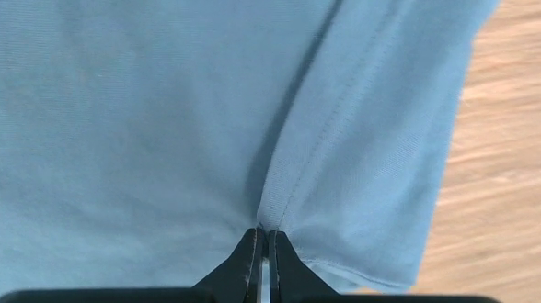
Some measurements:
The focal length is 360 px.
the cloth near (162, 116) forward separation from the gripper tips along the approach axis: 2.7 centimeters
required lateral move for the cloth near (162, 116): left
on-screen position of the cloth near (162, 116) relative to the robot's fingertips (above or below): above
